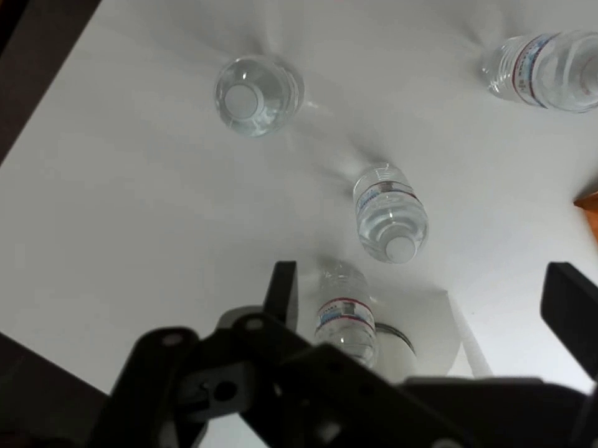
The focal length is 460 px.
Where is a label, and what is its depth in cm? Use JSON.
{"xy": [526, 60], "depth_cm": 37.2}
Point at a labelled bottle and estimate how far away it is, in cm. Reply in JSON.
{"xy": [260, 84], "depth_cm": 32.8}
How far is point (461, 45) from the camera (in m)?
0.490
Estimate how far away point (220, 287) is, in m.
0.586
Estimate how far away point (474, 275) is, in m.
0.585
